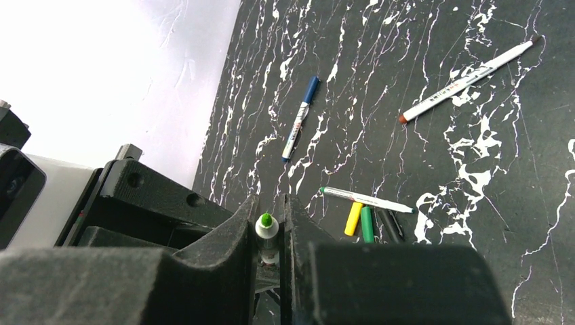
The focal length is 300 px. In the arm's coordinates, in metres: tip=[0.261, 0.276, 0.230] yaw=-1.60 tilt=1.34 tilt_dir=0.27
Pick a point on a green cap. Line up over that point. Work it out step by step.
Green cap: at (264, 221)
Spot straight below the gripper: (447, 226)
Offset right in the picture ~ 0.028 m (measured parallel to the ground, though from here the point appears left of the landing spot)
Offset up in the picture ~ -0.016 m
Picture right, in the arm's axes = (cos(yaw), sin(yaw)) = (cos(-1.60), sin(-1.60)) = (-0.029, -1.000)
Picture up, in the arm's axes = (-sin(yaw), cos(yaw)) = (1.000, -0.029)
Move = offset right * picture right + offset up * picture up = 0.028 * (-0.029, -1.000) + (-0.016) * (1.000, -0.029) = (-0.017, -0.028) m
Goal = tip + move = (0.261, 0.276) + (-0.017, -0.028) = (0.244, 0.248) m
Length of the move = sqrt((-0.017)**2 + (-0.028)**2) = 0.033 m
Lined up to begin with (within 0.02 m)? 0.033 >= 0.02, so no
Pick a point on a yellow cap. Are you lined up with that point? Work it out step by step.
Yellow cap: at (356, 208)
Spot straight below the gripper: (447, 226)
Offset right in the picture ~ -0.097 m
Offset up in the picture ~ 0.030 m
Picture right, in the arm's axes = (cos(yaw), sin(yaw)) = (cos(-1.60), sin(-1.60)) = (-0.029, -1.000)
Picture up, in the arm's axes = (-sin(yaw), cos(yaw)) = (1.000, -0.029)
Move = offset right * picture right + offset up * picture up = -0.097 * (-0.029, -1.000) + 0.030 * (1.000, -0.029) = (0.033, 0.096) m
Goal = tip + move = (0.261, 0.276) + (0.033, 0.096) = (0.294, 0.372) m
Length of the move = sqrt(0.033**2 + 0.096**2) = 0.102 m
Lined up (within 0.02 m)? 0.102 >= 0.02, so no
